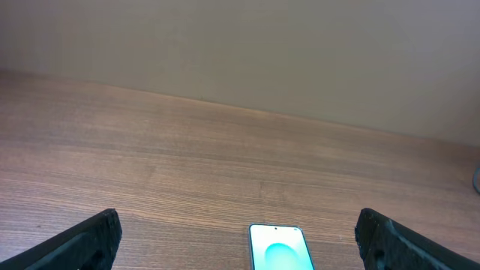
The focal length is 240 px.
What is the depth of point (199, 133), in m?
0.474
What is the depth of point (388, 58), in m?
0.571
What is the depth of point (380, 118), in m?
0.652
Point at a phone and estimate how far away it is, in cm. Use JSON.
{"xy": [279, 248], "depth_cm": 28.1}
